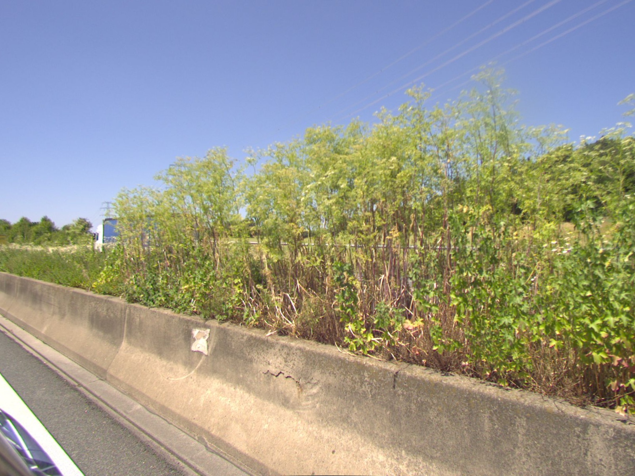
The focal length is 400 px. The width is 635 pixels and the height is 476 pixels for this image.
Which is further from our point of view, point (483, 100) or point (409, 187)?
point (409, 187)

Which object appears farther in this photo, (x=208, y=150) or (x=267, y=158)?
(x=208, y=150)

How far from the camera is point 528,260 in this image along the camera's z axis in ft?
6.56

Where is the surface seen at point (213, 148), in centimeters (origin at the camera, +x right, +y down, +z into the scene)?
(-121, -101, 465)

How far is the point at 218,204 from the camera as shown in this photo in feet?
13.3

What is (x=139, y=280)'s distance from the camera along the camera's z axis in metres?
4.70

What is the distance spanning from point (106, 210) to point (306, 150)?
3204mm

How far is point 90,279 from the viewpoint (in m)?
6.19

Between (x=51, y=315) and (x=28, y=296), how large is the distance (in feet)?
5.68

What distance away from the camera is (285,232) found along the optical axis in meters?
3.15

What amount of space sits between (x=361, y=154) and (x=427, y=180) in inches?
25.1

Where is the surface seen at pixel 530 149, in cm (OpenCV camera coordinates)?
(124, -50, 225)

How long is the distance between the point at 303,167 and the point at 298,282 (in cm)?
137

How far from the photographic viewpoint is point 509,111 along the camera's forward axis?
84.0 inches

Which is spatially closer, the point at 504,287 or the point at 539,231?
the point at 539,231

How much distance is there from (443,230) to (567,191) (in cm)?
84

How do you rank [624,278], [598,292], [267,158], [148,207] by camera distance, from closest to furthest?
[624,278]
[598,292]
[267,158]
[148,207]

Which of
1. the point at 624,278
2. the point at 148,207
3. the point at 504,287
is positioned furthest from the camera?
the point at 148,207

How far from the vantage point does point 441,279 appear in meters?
2.93

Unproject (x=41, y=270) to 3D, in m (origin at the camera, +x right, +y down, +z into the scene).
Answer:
(-5.55, 0.63, 8.16)

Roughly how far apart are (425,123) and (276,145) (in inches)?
60.6

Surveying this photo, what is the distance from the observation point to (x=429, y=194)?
251cm

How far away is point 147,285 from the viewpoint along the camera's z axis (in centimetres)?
458
